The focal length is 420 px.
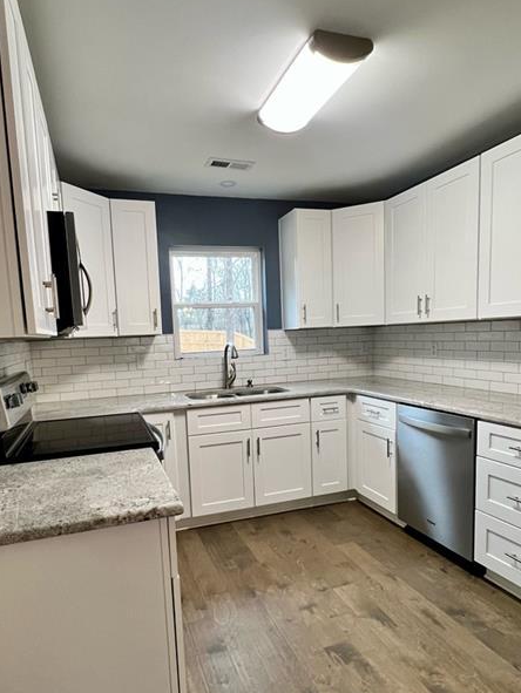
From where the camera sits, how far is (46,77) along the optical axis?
6.06 ft

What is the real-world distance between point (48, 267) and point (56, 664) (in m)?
1.15

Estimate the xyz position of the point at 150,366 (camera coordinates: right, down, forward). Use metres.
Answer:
(-0.89, 0.17, 3.36)

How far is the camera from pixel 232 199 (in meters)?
3.63

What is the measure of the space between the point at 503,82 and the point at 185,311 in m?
2.42

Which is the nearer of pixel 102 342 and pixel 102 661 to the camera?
pixel 102 661

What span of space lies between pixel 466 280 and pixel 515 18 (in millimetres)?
1300

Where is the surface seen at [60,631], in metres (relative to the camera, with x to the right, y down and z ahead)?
(-0.53, 0.75, 1.02)

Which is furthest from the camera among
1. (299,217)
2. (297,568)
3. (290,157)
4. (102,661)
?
(299,217)

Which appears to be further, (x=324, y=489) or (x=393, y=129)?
(x=324, y=489)

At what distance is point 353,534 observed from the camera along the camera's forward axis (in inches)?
111

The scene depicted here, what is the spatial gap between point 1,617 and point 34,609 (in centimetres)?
8

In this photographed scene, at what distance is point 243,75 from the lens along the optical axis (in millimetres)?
1925

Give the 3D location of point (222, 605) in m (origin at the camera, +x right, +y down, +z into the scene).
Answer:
(-0.20, 1.34, 2.05)

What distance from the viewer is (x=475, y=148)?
9.49ft

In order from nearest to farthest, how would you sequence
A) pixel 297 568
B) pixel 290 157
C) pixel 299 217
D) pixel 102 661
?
pixel 102 661 → pixel 297 568 → pixel 290 157 → pixel 299 217

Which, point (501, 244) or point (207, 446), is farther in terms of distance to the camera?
point (207, 446)

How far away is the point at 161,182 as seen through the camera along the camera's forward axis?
3.18 metres

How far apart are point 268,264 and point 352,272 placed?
2.36ft

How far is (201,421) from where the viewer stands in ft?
9.42

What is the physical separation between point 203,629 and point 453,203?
110 inches

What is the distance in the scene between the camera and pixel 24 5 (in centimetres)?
147

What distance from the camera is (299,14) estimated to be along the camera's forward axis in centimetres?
158
